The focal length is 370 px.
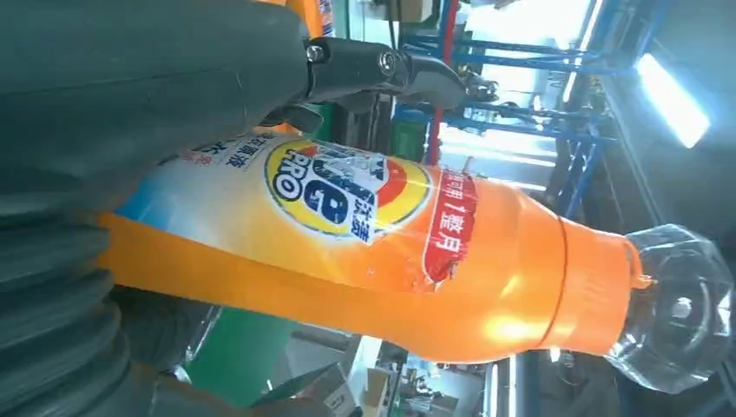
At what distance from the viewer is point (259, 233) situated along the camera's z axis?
0.12m
